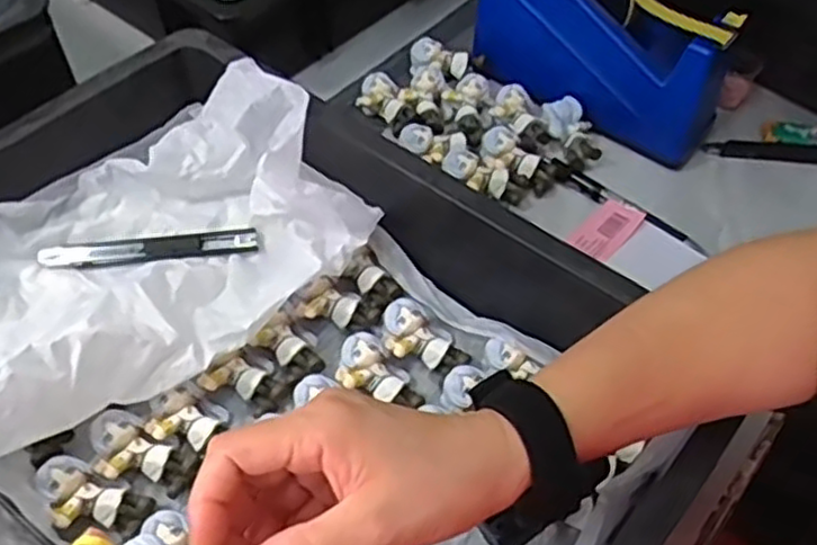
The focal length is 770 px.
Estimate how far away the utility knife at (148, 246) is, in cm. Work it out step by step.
Edge pixels: (37, 262), (261, 239)
Physical size across the line of sight ≈ 14.6 cm
Size in pixels = √((261 - 37)² + (262 - 239)²) = 225 px
Distance = focal length · physical size / size in pixels = 770 · 14.6 / 225 = 50.0 cm
